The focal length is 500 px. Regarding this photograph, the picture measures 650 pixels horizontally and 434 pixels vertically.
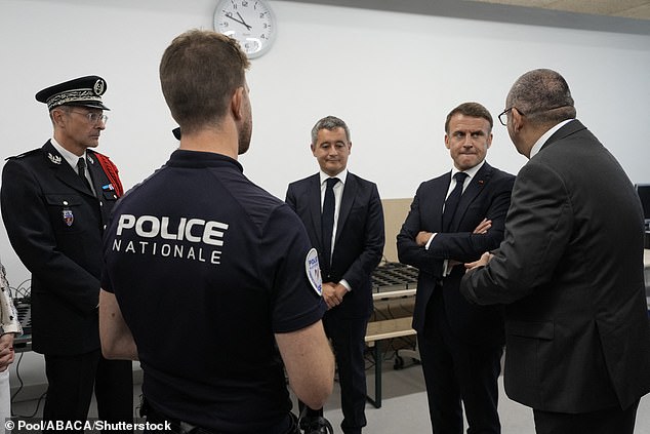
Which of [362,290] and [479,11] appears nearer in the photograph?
[362,290]

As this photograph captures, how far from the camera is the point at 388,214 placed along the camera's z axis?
4.19 meters

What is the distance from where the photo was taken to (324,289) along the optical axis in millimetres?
2486

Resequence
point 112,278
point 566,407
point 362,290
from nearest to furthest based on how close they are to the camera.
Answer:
point 112,278 < point 566,407 < point 362,290

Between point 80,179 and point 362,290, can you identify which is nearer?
point 80,179

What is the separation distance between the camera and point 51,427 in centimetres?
202

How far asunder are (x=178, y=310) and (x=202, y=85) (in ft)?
1.46

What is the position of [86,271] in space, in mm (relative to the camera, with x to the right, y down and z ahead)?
(-998, 227, 2109)

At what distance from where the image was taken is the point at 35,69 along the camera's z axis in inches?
126

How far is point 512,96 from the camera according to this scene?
1.70m

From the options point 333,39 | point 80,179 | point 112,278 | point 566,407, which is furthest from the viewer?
point 333,39

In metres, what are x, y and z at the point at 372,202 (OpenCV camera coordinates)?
(0.25, -0.08, 2.66)

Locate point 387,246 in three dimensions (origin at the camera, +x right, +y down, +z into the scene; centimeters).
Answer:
(51, 25, 416)

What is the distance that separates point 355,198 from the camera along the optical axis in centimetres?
263

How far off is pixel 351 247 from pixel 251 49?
193cm

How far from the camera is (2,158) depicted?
3.19 metres

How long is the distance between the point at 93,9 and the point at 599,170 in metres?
3.22

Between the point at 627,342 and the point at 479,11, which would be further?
the point at 479,11

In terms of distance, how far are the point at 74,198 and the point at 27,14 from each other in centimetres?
179

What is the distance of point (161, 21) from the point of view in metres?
3.51

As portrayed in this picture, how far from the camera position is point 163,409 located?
42.2 inches

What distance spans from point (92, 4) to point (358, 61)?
1.98m

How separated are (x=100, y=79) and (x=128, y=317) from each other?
1.58 m
